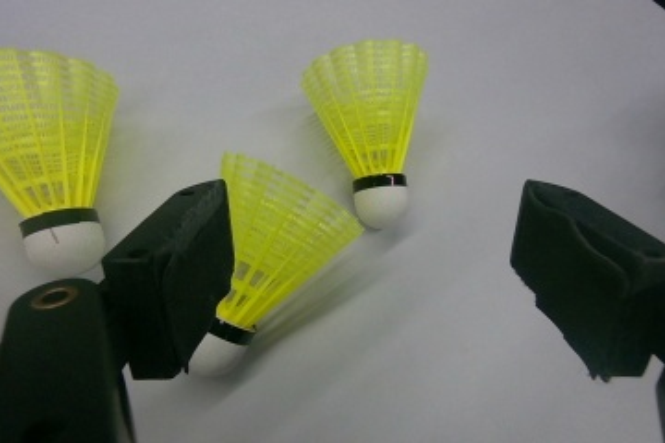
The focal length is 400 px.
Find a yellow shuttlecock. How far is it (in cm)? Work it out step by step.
Position in the image: (36, 96)
Edge pixels: (23, 235), (38, 53)
Apparent size = √((38 - 23)² + (235 - 53)²) = 183 px
Real size ≈ 6.7 cm
Depth = focal length × real size / apparent size = 400 × 6.7 / 183 = 14.6 cm
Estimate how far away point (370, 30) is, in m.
0.265
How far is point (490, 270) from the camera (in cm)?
20.5
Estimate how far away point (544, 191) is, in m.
0.095
